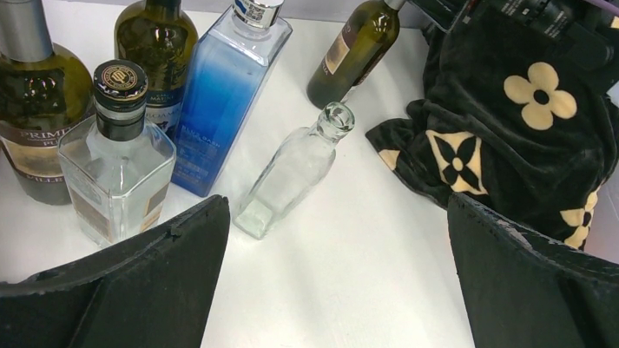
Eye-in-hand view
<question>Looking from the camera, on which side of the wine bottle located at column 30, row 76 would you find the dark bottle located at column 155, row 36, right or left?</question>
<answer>right</answer>
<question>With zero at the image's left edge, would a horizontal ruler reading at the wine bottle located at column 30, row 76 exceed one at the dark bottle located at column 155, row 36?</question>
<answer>no</answer>
